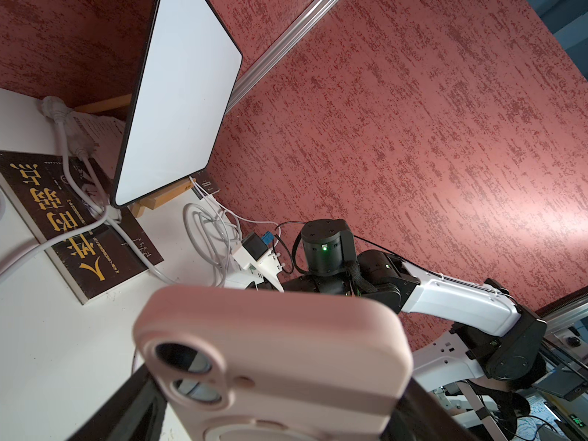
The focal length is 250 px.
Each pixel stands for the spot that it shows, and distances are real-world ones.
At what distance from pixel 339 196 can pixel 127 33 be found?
0.620 meters

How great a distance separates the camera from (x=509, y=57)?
2.241 ft

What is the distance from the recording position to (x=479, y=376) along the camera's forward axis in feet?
1.428

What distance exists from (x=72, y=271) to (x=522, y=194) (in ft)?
3.244

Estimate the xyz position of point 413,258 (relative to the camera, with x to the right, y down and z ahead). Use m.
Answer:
(0.355, 0.107, 0.786)

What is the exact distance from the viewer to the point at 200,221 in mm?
589

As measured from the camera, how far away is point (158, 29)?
0.265 meters

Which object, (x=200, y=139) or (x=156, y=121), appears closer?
(x=156, y=121)

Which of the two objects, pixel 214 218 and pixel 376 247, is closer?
pixel 214 218

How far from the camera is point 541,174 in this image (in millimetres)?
712

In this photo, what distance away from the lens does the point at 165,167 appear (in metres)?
0.429

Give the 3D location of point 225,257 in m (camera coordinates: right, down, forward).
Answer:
(-0.173, 0.087, 0.605)

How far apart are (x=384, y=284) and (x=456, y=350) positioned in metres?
0.215

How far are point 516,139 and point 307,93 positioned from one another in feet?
1.846

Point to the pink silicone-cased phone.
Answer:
(274,355)

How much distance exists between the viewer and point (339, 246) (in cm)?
34.5

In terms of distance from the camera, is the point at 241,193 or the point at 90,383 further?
the point at 241,193

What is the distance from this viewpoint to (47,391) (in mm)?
210
